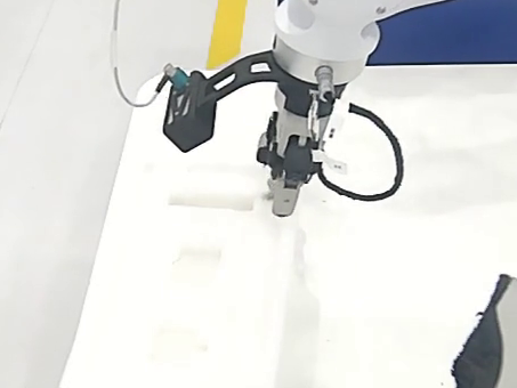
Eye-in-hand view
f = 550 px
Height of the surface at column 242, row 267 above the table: 3.5 cm
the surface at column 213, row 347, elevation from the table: 3.3 cm
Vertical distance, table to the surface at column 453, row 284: 0.0 cm
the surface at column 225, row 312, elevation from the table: 3.3 cm
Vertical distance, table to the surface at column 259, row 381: 4.1 cm
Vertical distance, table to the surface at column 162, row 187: 3.4 cm
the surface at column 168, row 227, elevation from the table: 3.2 cm
